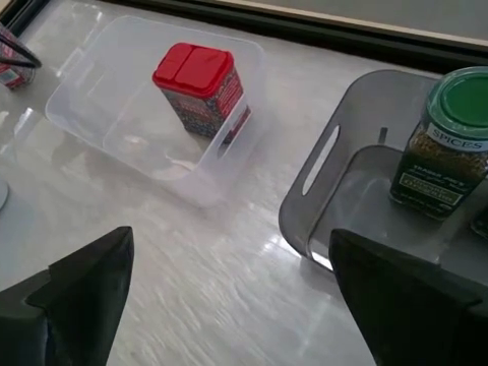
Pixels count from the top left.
how far in front of the tool tip is the grey tray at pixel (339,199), along the approach

6 in.

What is the up/down distance the TCP must travel in the tool frame to align with the green-lidded jar at pixel (470,125)?

Up: 1 in.

The grey tray: left or right of the hand?

Right.

left or right of the gripper, the green-lidded jar at pixel (470,125)?

Right.

